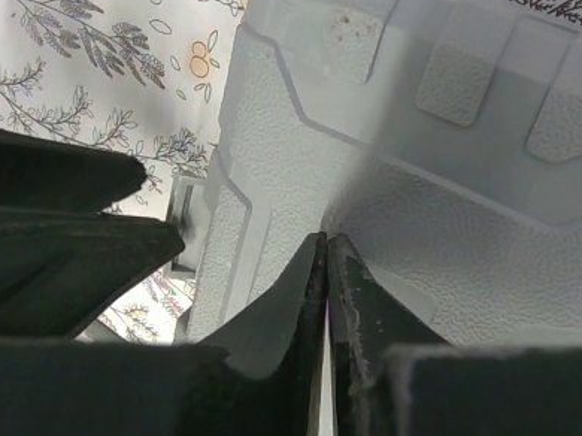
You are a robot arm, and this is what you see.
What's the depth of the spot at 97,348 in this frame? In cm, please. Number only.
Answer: 3.6
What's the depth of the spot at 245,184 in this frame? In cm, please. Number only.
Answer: 15.9
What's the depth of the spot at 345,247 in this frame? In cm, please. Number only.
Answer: 13.2
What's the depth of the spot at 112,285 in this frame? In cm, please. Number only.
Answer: 19.3
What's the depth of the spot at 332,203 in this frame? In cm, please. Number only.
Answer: 14.7
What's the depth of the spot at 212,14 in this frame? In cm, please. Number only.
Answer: 21.0
